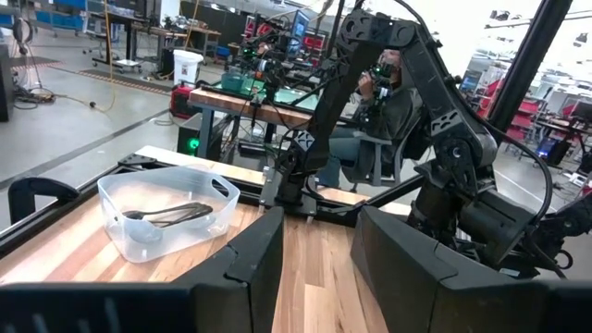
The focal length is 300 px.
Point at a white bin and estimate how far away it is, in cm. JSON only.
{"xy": [188, 59], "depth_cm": 449.8}
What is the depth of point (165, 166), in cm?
70.4
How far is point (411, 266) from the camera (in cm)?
7.0
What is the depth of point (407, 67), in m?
0.437
